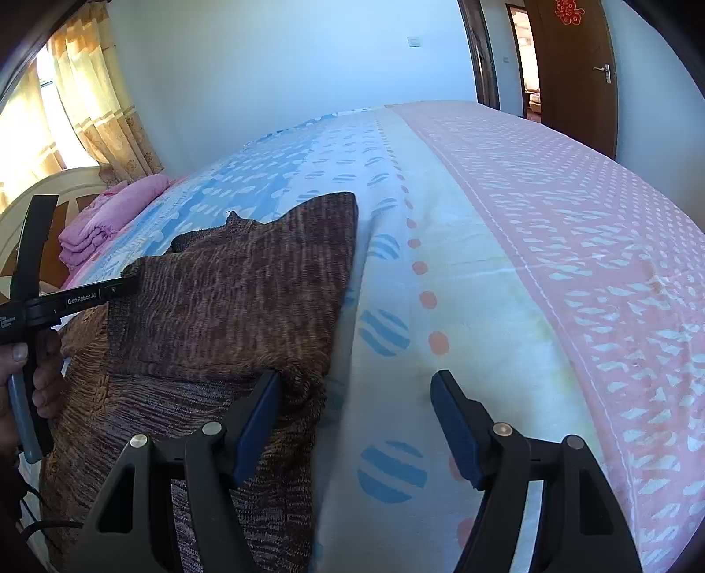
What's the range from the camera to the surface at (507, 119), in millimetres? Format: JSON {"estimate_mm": 482}
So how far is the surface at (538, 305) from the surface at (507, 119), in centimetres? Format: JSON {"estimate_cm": 64.5}
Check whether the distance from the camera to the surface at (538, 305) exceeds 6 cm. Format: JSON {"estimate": true}
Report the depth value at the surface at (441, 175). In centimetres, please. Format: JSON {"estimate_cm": 27.4}
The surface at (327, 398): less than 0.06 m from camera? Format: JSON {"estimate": false}
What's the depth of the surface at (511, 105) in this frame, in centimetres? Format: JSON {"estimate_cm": 248.8}
